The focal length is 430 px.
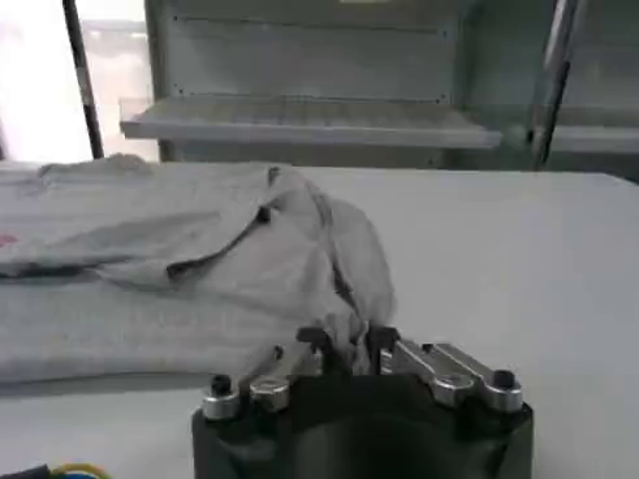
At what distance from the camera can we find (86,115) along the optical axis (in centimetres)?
91.3

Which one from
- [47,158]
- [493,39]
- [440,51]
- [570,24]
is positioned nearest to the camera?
[570,24]

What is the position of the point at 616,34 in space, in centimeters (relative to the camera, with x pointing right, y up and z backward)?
(92.1, 63.6, -129.6)

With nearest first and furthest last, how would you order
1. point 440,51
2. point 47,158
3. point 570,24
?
point 570,24 → point 440,51 → point 47,158

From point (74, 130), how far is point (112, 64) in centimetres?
36.6

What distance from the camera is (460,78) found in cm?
129.9

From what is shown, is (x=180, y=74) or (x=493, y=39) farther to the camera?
(x=180, y=74)

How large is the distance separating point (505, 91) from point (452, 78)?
207 mm

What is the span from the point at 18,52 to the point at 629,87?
6.745ft

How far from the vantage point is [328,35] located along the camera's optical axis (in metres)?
1.291

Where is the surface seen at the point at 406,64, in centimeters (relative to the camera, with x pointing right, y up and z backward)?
(27.1, 54.1, -132.9)

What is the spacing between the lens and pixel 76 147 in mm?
1672

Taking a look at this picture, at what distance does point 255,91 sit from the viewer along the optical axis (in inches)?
53.99

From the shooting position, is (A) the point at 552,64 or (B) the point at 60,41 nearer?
(A) the point at 552,64

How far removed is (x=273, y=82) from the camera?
135.7cm

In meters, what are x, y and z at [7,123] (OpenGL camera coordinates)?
(-1.153, 0.429, -1.637)

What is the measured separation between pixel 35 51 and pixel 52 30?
10.2 centimetres

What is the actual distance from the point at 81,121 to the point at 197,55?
61.7 centimetres

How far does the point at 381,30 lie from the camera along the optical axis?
128.4 centimetres

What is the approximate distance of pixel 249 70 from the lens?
4.390 ft

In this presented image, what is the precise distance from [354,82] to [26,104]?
1.202 meters

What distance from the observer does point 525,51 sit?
3.651 ft

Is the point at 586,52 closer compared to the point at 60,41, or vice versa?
the point at 586,52
